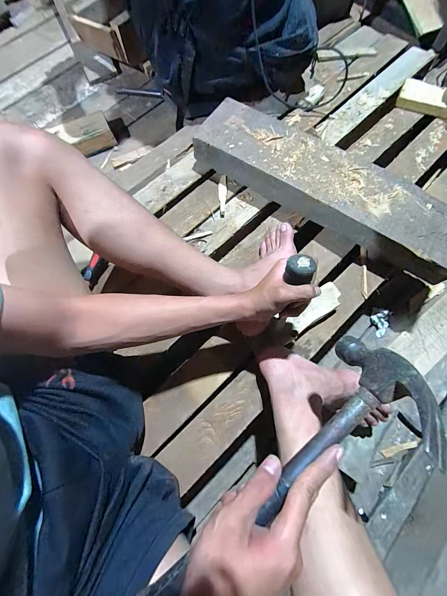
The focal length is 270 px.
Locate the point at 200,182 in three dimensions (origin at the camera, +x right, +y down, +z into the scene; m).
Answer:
(-0.055, -0.279, 0.617)

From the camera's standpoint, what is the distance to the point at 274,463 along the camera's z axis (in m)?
0.26

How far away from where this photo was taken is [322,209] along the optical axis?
0.52m

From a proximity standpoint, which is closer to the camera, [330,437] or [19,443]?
[330,437]

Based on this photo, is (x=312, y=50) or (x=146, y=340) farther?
(x=312, y=50)

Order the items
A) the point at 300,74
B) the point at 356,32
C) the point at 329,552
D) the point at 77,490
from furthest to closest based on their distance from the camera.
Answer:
the point at 356,32
the point at 300,74
the point at 77,490
the point at 329,552

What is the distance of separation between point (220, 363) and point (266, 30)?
0.70 metres

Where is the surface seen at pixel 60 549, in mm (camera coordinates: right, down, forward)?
(-162, 245, 302)

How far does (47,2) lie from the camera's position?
1.03 metres

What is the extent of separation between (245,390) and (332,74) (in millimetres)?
818

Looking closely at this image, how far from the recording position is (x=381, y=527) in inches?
21.43

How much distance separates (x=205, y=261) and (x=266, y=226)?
0.726 feet

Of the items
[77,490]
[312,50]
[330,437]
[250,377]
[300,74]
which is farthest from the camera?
[300,74]

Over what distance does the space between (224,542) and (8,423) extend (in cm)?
25.5

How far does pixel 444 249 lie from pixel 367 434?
35.8 centimetres

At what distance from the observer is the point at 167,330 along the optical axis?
376 millimetres

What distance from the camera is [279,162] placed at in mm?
527

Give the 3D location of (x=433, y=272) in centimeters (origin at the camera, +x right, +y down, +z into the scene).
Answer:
(37.3, -5.2, 49.1)

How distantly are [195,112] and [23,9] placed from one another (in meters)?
1.20

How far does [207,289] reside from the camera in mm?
442

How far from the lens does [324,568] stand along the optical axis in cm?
28.5

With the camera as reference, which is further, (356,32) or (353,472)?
(356,32)

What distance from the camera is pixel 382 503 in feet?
1.83
